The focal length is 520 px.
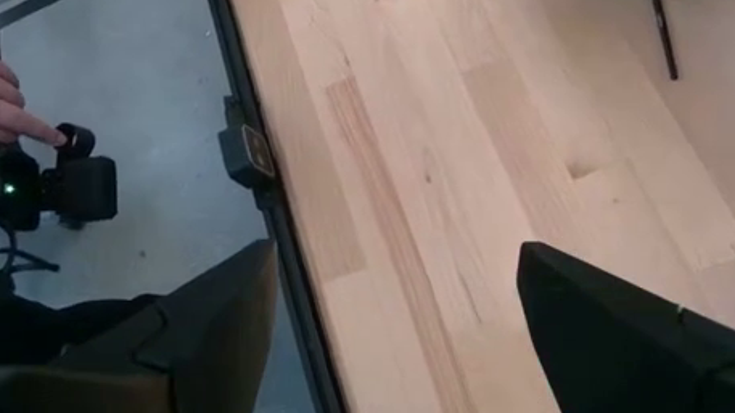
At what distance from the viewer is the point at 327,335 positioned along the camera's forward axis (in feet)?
1.488

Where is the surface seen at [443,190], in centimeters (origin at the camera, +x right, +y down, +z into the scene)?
(6.6, -1.5, 45.9)

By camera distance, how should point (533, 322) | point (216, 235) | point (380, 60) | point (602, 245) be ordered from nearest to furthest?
1. point (533, 322)
2. point (602, 245)
3. point (380, 60)
4. point (216, 235)

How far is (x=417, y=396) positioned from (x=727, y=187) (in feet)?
0.959

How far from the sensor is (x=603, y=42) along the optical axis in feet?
1.501

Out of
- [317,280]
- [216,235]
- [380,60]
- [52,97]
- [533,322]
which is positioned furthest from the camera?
[52,97]

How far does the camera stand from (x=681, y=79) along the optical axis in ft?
1.427

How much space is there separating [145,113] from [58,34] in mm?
533

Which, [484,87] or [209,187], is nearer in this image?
[484,87]

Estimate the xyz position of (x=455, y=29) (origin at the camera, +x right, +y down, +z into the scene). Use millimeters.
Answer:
(85, -170, 493)

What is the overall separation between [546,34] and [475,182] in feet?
0.504

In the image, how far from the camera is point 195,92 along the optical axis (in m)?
1.564

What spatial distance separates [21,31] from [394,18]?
187.2 cm

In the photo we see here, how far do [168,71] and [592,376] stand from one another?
5.655ft

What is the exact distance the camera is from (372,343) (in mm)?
443

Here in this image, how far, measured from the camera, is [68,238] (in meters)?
1.543

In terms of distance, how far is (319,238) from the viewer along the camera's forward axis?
475mm

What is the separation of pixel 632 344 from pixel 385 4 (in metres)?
0.498

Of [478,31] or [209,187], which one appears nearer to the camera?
[478,31]

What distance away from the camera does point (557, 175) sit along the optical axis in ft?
1.442

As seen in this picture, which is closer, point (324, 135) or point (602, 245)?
point (602, 245)

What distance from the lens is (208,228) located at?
4.733 ft

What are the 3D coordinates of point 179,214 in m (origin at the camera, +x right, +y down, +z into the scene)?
(-0.535, 0.022, 1.475)
